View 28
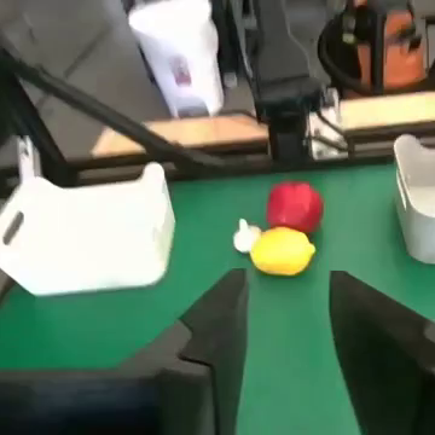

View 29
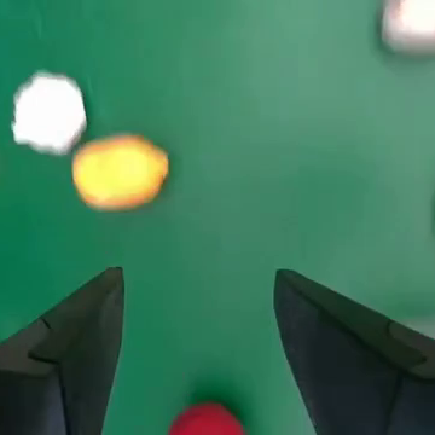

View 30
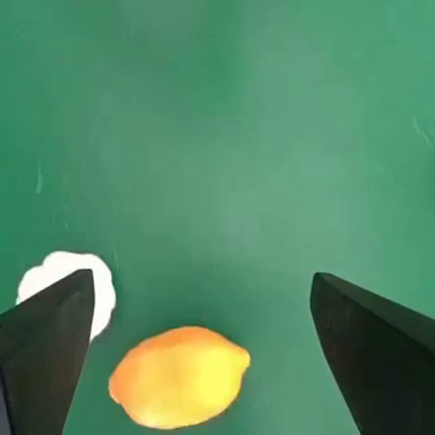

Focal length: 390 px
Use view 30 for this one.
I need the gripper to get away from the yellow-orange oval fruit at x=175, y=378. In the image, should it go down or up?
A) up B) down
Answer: A)
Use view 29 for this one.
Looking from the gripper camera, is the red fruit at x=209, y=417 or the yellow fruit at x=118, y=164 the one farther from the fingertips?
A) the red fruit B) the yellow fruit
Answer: A)
